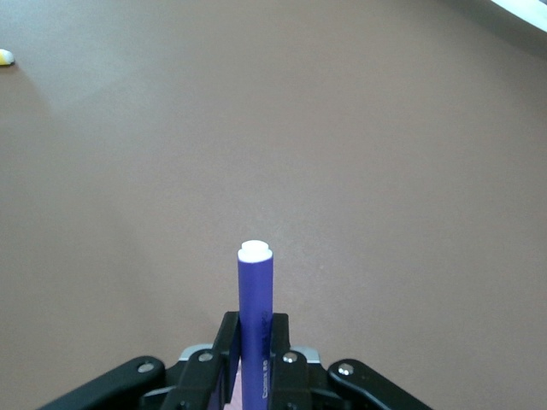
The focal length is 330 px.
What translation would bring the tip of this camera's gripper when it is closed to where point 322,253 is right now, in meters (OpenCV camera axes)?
(0.053, -0.021, 0.142)

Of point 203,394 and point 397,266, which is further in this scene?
point 397,266

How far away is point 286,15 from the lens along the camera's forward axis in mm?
440

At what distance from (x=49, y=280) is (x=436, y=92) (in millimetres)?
450

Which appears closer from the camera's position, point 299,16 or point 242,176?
point 242,176

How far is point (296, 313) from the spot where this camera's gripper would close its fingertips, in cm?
12.5

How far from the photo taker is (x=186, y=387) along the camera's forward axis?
94mm

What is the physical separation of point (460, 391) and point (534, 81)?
379 mm

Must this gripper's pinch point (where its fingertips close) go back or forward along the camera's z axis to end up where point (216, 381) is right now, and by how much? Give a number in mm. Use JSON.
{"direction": "back", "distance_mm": 59}

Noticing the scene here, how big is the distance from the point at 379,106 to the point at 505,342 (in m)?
0.264

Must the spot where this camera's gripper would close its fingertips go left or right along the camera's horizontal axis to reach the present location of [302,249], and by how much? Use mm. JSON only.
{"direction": "right", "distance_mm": 34}

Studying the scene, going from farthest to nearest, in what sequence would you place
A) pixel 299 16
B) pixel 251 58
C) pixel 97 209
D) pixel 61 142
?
1. pixel 299 16
2. pixel 251 58
3. pixel 61 142
4. pixel 97 209

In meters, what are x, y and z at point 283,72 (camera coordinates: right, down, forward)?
(0.009, -0.164, 0.397)

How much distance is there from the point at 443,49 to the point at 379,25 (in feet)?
0.293

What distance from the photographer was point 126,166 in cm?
33.7

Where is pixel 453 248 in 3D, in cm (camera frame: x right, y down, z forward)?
(16.8, 3.7, 31.2)

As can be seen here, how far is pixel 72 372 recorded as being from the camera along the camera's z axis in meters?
0.258

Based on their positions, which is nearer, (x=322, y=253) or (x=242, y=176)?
(x=322, y=253)

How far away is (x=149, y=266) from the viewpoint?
0.295m

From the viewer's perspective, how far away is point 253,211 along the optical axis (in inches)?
12.63

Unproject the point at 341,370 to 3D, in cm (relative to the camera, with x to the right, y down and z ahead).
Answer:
(2.2, 5.3, 10.9)

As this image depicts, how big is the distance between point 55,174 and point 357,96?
1.103ft

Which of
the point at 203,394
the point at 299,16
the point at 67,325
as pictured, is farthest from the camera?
the point at 299,16

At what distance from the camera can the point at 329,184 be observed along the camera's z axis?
1.102ft

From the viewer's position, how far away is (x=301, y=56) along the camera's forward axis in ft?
1.342

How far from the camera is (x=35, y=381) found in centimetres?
25.5

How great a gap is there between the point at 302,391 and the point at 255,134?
0.977ft
